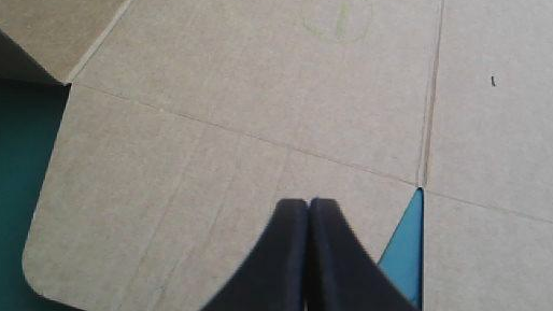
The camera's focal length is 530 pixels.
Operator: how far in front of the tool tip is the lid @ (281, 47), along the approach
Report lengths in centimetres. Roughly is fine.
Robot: 20 cm
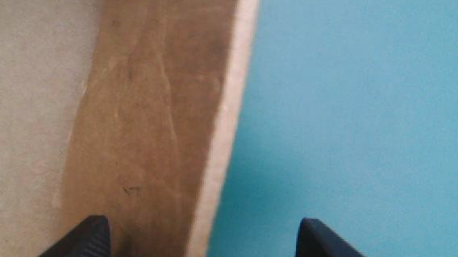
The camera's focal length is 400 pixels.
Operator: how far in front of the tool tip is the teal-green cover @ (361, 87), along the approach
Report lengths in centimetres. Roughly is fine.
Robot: 8 cm
